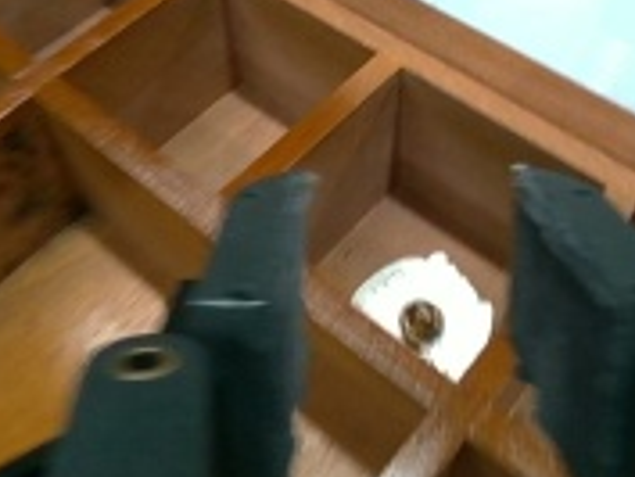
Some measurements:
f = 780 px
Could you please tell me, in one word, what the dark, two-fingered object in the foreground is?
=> Gripper
Measure the spot at x=493, y=432 to the wooden box located at x=30, y=224, straight line. (Unit: cm) Round it. Digits only.
=> 14
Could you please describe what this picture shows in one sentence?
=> A dark two-fingered gripper is positioned over a wooden tray divided into compartments, one of which holds a flat white piece with a small round brownish part on it.
